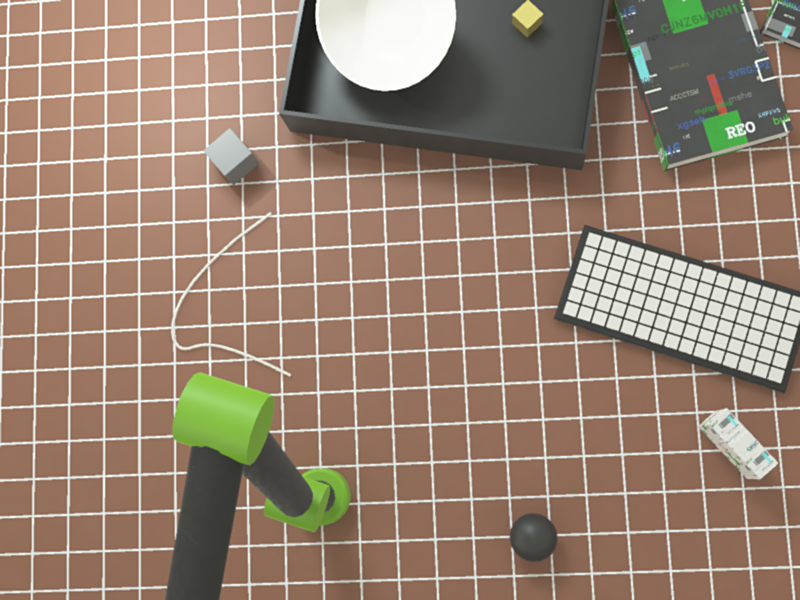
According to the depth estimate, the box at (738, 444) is 1.24 metres from the camera.
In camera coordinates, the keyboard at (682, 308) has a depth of 1.32 metres.
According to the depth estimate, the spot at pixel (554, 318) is 1.34 metres from the camera.
